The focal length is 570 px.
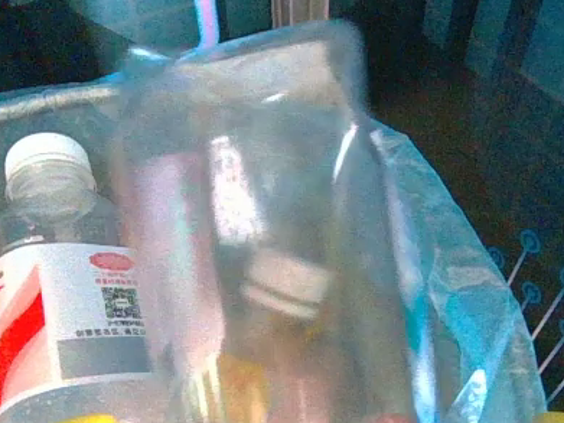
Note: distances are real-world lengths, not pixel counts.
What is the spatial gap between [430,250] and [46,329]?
0.375 feet

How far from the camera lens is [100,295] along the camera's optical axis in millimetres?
171

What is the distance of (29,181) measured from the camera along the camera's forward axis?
214 mm

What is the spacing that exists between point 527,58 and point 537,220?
4.19 inches

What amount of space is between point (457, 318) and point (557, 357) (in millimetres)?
297

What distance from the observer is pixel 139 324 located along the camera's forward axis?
17.3 centimetres

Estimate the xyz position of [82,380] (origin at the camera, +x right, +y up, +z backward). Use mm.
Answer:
(-54, -46, -154)

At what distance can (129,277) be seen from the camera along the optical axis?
182 mm

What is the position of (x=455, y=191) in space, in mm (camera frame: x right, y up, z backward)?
(134, 15, -431)

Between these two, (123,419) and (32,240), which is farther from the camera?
(32,240)

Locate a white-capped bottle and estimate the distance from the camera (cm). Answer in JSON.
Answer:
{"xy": [54, 301], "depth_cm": 16.5}

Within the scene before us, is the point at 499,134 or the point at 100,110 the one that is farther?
the point at 499,134

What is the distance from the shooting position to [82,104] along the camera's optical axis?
0.244m

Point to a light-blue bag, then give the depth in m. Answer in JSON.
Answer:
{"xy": [472, 373], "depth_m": 0.147}

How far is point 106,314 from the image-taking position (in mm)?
168

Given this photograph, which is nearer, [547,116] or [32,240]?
[32,240]

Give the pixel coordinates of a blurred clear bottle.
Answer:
[270, 315]

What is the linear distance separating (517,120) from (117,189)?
24.9 centimetres

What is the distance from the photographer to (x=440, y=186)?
19.2 centimetres

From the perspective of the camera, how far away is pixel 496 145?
370 millimetres
